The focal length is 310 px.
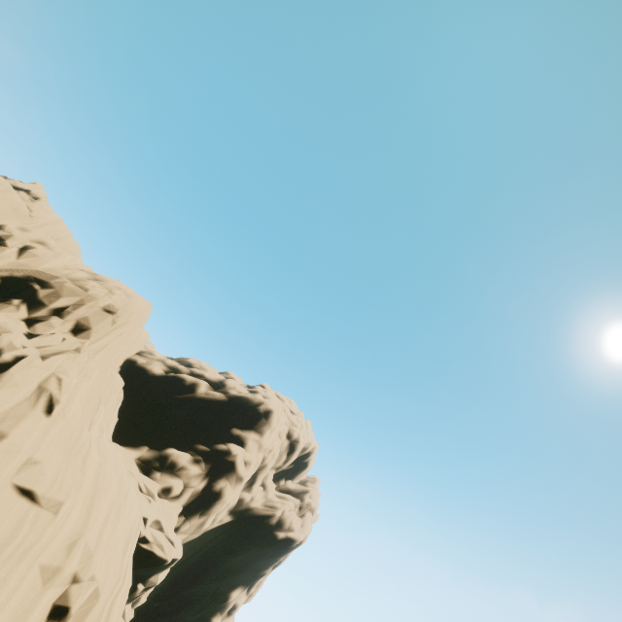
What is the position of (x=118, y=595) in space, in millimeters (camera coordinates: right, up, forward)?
(-7856, -11576, 12664)

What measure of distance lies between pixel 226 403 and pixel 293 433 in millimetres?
10847

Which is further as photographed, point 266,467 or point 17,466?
point 266,467

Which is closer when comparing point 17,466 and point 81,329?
point 17,466

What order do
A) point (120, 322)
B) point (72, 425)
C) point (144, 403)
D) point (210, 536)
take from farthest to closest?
1. point (210, 536)
2. point (144, 403)
3. point (120, 322)
4. point (72, 425)

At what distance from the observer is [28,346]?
44.2ft

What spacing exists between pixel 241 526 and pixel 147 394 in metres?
16.7

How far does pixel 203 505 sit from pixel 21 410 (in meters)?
19.5

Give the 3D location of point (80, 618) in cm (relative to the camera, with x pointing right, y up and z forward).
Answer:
(-797, -1062, 1073)

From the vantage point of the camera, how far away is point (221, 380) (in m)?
33.1

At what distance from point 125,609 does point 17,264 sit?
2247 cm

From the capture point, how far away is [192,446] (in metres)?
26.5

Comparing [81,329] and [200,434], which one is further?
[200,434]

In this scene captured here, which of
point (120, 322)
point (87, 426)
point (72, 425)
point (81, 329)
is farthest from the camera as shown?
point (120, 322)

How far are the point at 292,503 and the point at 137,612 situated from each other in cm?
1692

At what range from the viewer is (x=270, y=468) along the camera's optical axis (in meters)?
35.2

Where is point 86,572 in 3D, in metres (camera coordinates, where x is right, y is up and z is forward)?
(-7.99, -9.34, 11.09)

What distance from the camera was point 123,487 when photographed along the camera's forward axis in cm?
1465

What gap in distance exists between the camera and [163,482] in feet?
74.7

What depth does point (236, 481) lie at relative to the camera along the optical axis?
2791cm

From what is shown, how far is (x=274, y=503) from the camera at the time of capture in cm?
3409

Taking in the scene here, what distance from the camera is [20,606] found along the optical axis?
30.4ft

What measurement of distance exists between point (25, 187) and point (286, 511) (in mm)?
47480
